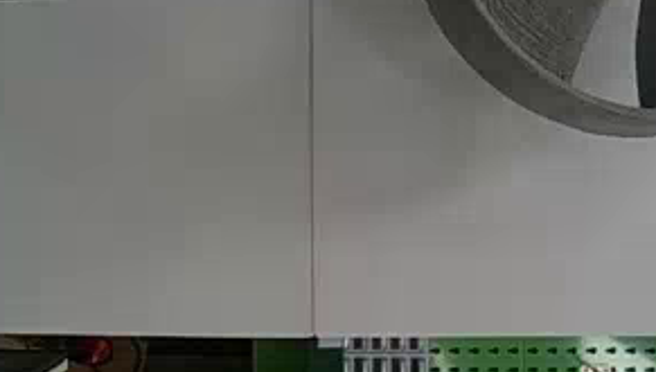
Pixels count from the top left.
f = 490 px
does the spot at pixel (104, 98) sit closer to the lens than the spot at pixel (614, 370) does
A: No B: Yes
B
Checking: how far is the spot at pixel (476, 102) from my camera right now?
A: 20.3 cm B: 37.9 cm
B
i need the depth for the spot at pixel (213, 348)
A: 121.7 cm B: 235.4 cm C: 32.5 cm D: 62.9 cm
A
What's the range from the camera to the spot at pixel (73, 325)?
A: 37.5 cm B: 78.2 cm
A
Estimate the distance from the camera to the spot at pixel (391, 43).
A: 37.6 cm B: 17.6 cm C: 80.4 cm
A
Tell me the distance from the camera to the spot at pixel (93, 253).
A: 11.5 cm B: 20.8 cm C: 6.4 cm D: 37.5 cm
D
